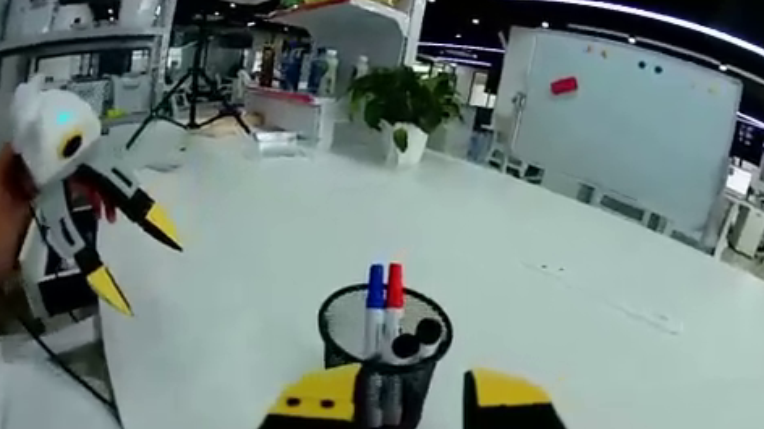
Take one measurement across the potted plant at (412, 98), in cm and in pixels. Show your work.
Actual size ≈ 26.8 cm
Edges: (376, 129), (443, 73)
Size in pixels = sqrt((443 - 376)^2 + (129 - 73)^2) = 87 px
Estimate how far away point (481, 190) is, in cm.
93.5
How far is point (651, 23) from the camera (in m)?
3.135
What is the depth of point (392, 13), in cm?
110.2
